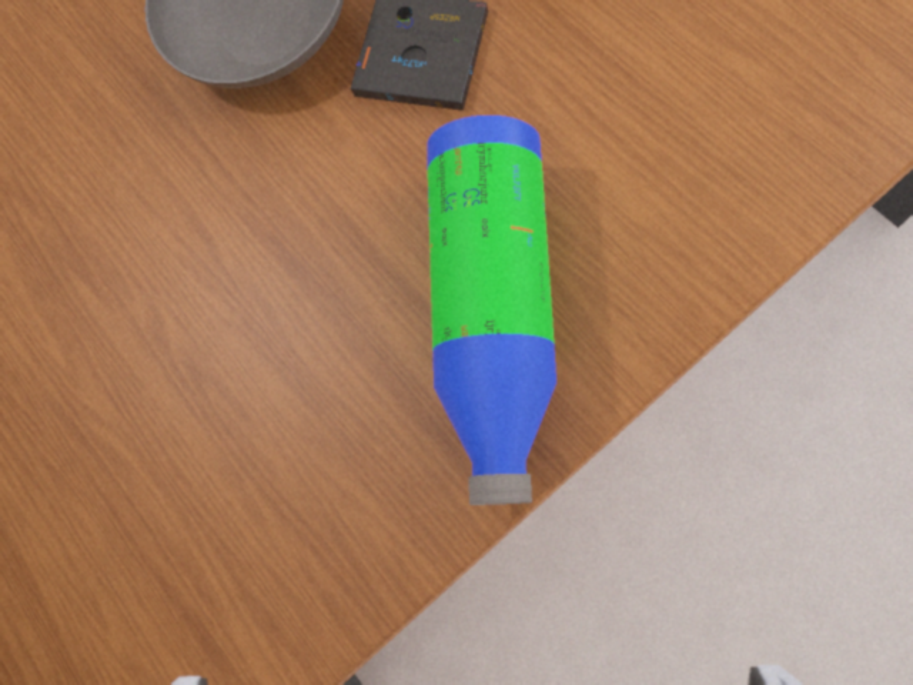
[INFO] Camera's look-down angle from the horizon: 74°
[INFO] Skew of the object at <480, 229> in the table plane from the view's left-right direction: 88°
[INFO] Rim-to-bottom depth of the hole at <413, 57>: 0.3 centimetres
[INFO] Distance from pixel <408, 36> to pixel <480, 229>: 16.4 centimetres
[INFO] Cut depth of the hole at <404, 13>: 0.7 centimetres
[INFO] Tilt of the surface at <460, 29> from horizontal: 0°
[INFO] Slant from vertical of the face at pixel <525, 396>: 44°
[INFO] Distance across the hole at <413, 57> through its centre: 1.6 centimetres
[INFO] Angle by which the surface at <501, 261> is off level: 18°
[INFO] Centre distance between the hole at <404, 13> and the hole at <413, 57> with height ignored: 3.1 centimetres
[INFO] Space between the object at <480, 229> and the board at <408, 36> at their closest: 4.0 centimetres
